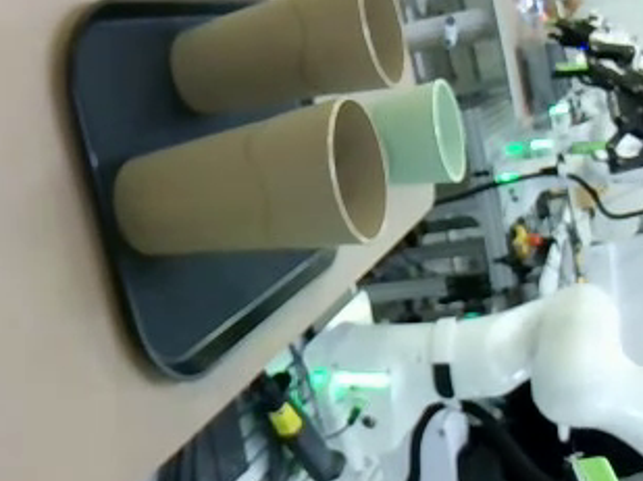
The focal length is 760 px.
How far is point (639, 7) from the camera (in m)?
4.432
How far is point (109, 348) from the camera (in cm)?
45.1
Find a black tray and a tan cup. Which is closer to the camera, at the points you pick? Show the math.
Black tray: pixel (190, 305), depth ~ 53.3 cm
Tan cup: pixel (325, 38), depth ~ 48.2 cm
Comparison: 48.2 < 53.3
Closer: tan cup
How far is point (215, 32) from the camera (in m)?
0.526
